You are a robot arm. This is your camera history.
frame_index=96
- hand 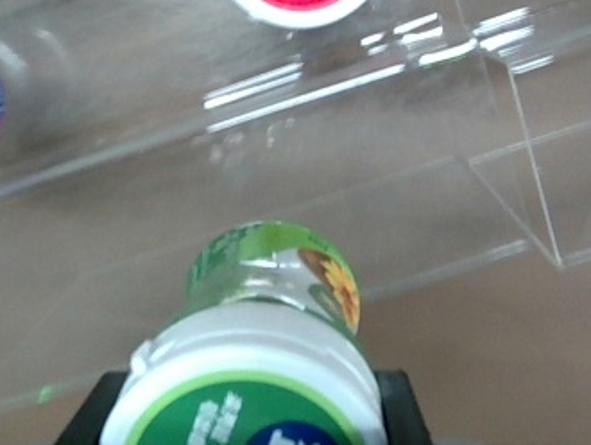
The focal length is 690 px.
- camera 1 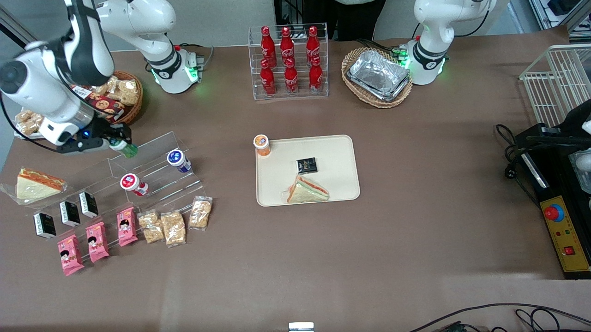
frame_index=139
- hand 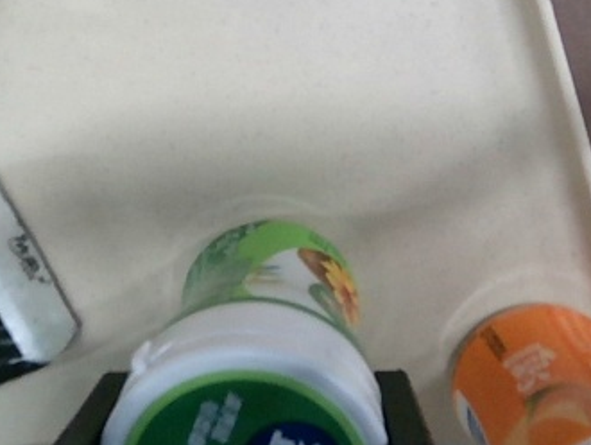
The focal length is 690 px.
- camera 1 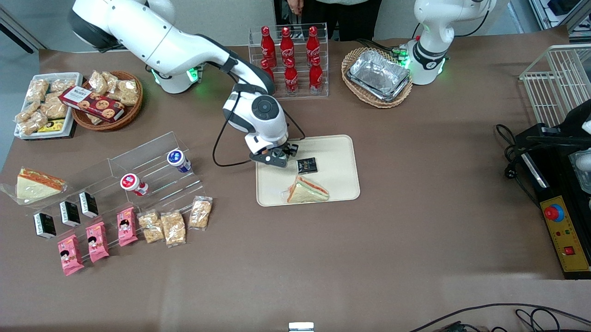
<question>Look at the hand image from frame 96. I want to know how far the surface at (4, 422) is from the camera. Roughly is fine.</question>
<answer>Estimated at 446mm.</answer>
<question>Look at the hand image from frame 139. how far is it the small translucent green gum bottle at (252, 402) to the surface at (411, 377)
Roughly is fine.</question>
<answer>Looks like 100mm.</answer>
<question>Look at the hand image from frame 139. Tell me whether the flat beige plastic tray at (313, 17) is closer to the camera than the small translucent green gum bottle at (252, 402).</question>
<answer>no</answer>
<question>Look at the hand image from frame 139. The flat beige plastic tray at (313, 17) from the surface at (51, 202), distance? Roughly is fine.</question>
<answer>Somewhere around 91mm.</answer>
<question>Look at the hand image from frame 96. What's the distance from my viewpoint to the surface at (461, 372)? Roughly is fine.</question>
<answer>423mm.</answer>
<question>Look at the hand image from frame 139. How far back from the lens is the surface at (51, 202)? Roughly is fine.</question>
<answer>It's roughly 199mm from the lens.</answer>
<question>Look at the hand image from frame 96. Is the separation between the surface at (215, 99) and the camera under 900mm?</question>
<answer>yes</answer>
